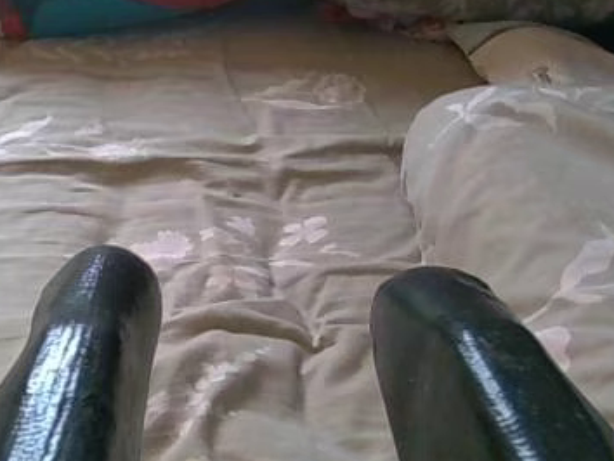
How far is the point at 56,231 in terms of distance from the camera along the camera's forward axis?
0.577 metres

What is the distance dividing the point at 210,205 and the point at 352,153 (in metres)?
0.166

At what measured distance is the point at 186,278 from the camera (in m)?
0.548

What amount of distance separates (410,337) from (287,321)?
0.439 m

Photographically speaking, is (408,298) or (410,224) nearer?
(408,298)

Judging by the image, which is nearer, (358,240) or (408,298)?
(408,298)

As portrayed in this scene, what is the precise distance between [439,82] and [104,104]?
38.7 centimetres

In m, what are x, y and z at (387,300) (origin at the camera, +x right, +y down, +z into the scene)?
(0.011, 0.010, 0.099)

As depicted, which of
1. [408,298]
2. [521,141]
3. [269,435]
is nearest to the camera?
[408,298]

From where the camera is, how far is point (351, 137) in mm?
738

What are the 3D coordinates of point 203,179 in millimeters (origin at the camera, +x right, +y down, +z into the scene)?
(-98, -48, 662)

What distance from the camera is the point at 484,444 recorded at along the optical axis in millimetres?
69

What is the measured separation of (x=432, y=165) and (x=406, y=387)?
1.631 ft

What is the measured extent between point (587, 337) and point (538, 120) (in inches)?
9.56

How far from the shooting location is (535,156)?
53.0 cm

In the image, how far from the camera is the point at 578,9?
0.932 meters

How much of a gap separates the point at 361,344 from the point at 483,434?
44.6 cm

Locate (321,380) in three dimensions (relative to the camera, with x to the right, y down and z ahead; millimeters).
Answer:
(10, 103, 480)

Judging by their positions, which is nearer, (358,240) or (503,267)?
(503,267)

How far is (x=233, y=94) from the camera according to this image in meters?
0.791

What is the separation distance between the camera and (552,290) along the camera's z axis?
40.6 cm

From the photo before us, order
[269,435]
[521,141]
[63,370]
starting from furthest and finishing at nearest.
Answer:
[521,141] > [269,435] > [63,370]

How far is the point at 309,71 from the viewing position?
842 millimetres
